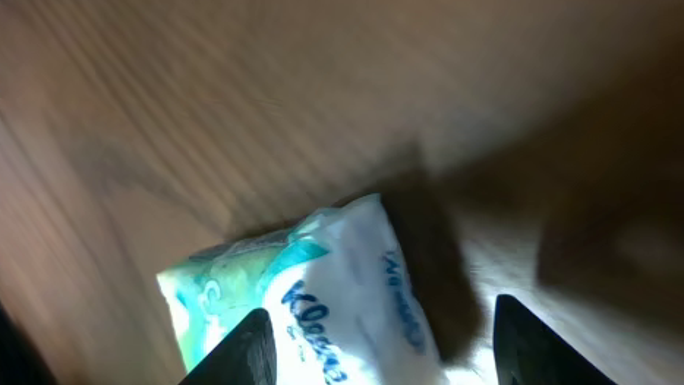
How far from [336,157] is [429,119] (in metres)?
0.03

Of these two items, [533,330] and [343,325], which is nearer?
[533,330]

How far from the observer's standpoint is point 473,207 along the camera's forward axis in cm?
10.8

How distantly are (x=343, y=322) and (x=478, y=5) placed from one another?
72 mm

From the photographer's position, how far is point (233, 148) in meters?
0.15

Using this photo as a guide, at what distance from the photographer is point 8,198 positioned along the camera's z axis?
0.906ft

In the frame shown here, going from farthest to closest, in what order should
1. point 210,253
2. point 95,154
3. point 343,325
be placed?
point 95,154
point 210,253
point 343,325

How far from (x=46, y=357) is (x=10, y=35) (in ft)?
0.60

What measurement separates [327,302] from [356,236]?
16 millimetres

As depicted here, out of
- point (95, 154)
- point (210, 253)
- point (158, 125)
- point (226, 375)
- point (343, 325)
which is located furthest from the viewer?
point (95, 154)

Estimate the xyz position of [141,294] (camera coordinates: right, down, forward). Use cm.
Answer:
(-8.5, 4.3, 20.9)

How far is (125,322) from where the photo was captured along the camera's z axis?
22.4 cm

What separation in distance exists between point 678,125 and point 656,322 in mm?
39

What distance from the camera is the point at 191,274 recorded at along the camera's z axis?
12.9 cm

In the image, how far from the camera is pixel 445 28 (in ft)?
0.34

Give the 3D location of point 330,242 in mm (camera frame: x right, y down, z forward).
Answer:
(-2, 10, 98)

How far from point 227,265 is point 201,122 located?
0.06 metres

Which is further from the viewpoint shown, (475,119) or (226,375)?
(475,119)

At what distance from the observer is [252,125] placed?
14.6 cm

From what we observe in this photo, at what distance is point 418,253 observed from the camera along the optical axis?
0.394ft

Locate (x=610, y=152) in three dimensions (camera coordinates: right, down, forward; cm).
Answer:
(5.2, -0.8, 8.8)

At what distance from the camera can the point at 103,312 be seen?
0.23 metres
